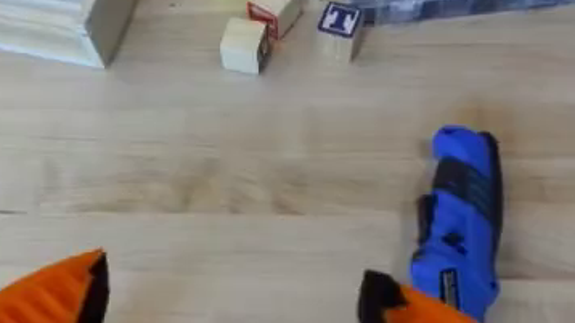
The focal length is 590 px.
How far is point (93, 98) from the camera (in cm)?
48.4
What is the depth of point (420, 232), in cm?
40.1
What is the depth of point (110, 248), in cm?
44.0
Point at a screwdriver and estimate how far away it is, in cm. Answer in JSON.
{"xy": [458, 220], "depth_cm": 38.0}
